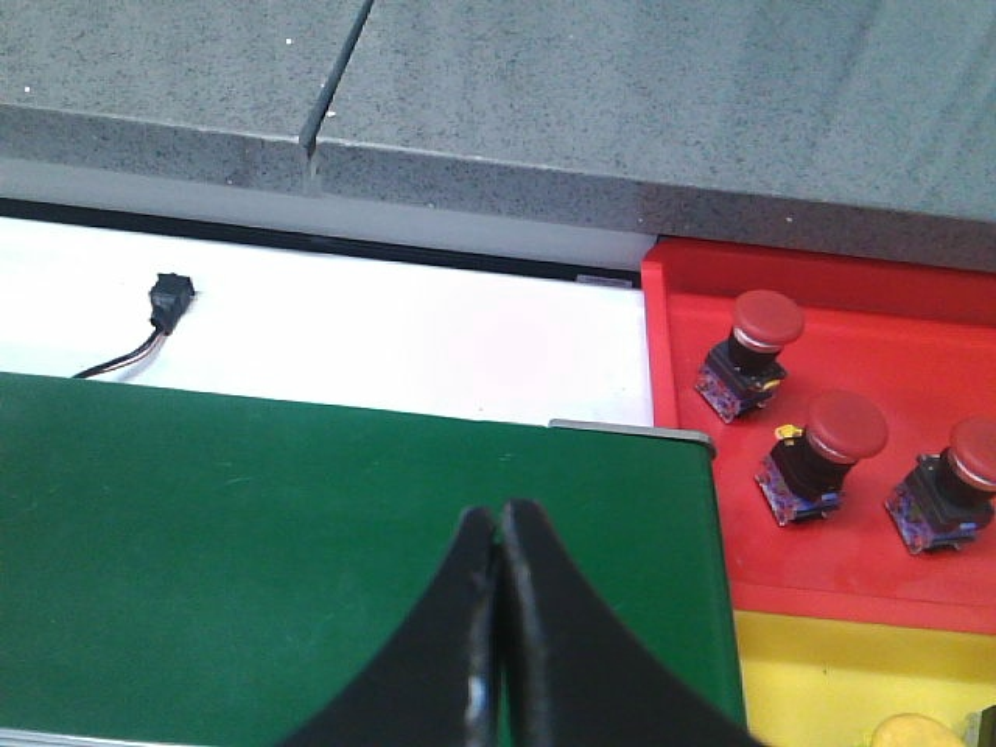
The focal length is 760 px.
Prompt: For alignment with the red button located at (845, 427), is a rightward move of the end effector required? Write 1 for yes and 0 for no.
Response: 1

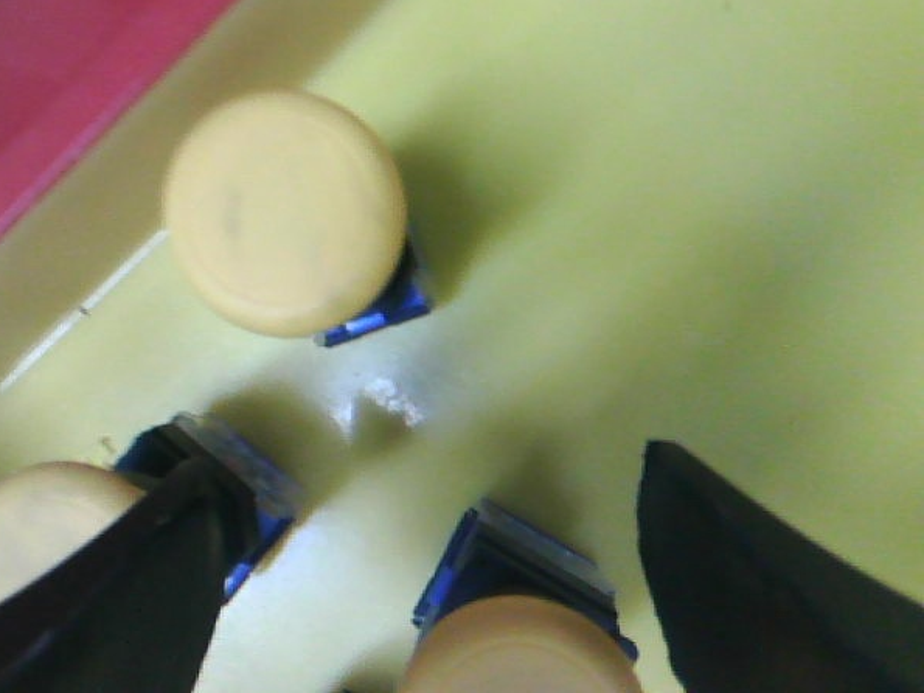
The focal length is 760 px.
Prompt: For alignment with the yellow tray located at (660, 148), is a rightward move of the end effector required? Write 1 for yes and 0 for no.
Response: 1

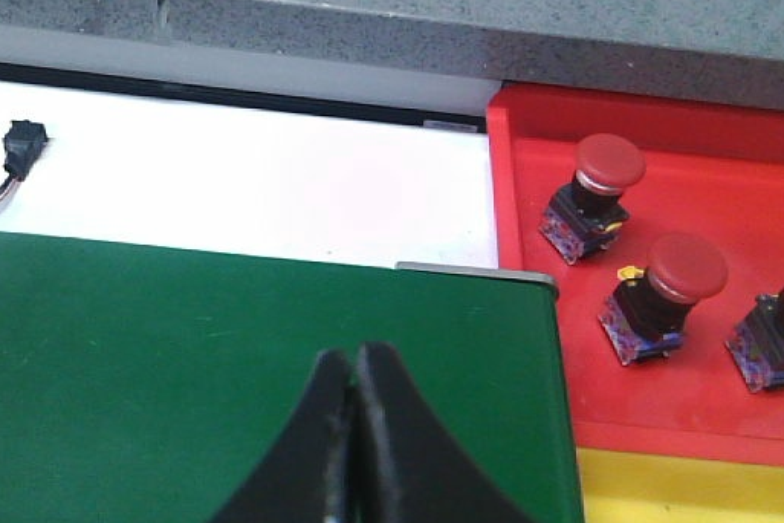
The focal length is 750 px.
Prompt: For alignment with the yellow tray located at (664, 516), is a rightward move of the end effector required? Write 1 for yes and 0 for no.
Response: 1

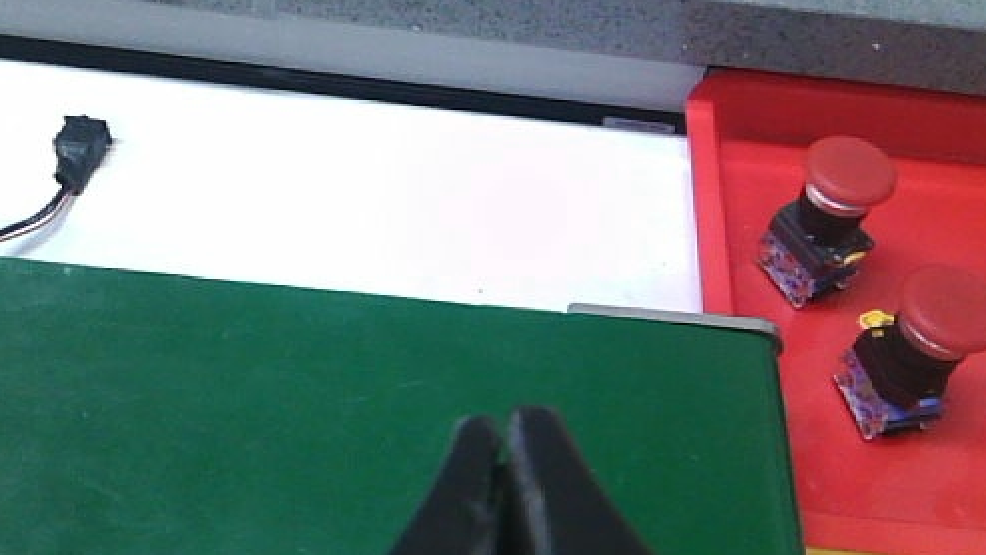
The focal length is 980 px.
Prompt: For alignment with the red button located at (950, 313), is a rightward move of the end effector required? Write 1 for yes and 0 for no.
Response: 1

